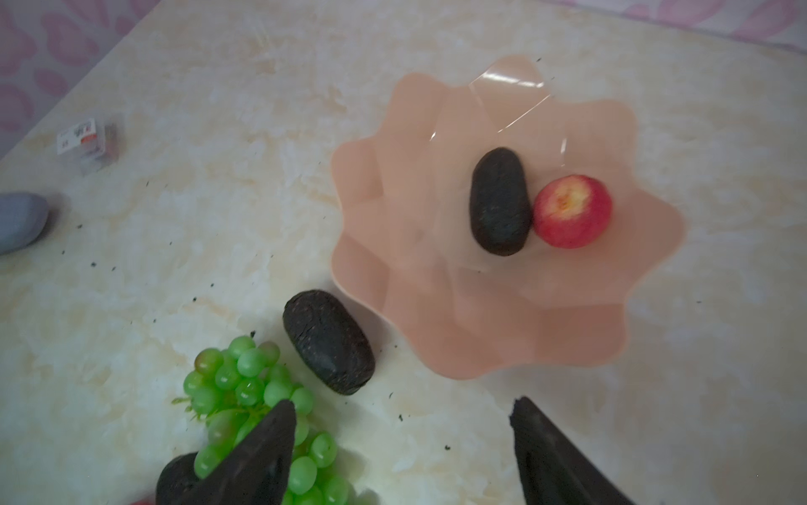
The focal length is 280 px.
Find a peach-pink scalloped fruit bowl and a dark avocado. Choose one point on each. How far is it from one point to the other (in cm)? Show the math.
Peach-pink scalloped fruit bowl: at (486, 312), depth ≈ 22.2 cm
Dark avocado: at (500, 205), depth ≈ 22.1 cm
Difference across the image ≈ 7.9 cm
Depth difference = 22.2 - 22.1 = 0.1 cm
Straight-line distance = √(difference across the image² + depth difference²) = √(7.9² + 0.1²) = 7.9 cm
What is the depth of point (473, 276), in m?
0.250
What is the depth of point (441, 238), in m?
0.267
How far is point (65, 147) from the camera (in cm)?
33.0
